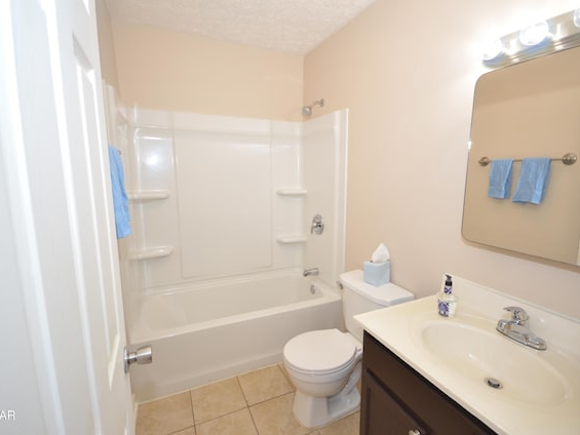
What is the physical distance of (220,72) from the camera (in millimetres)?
2454

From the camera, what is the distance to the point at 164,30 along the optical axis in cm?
223

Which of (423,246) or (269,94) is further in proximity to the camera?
(269,94)

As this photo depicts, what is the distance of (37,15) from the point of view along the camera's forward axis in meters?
0.37

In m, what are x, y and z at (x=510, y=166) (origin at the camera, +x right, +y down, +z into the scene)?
(0.91, -0.21, 1.12)

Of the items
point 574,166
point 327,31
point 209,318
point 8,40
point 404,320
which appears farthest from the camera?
point 209,318

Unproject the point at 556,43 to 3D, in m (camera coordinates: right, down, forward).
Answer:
(0.94, -0.62, 0.96)

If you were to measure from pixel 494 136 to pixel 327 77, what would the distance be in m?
1.50

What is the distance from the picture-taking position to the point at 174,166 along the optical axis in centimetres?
241

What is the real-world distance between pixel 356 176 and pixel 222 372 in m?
1.71

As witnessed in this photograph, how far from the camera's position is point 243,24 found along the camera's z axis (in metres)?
2.07

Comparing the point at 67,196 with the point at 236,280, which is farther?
the point at 236,280

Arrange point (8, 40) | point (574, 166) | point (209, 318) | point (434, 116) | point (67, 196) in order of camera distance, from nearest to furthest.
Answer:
1. point (8, 40)
2. point (67, 196)
3. point (574, 166)
4. point (434, 116)
5. point (209, 318)

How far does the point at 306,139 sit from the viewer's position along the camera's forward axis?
270cm

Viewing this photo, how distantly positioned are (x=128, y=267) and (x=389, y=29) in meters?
2.27

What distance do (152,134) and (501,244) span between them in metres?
2.46

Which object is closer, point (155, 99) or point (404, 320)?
point (404, 320)

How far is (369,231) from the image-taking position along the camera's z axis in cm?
194

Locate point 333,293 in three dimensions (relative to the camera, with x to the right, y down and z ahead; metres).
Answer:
(0.36, 0.64, 2.33)

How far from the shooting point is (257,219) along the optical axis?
2.76 m

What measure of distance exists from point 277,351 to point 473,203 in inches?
66.6

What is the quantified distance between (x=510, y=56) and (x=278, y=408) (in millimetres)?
2192

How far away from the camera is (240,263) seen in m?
2.75
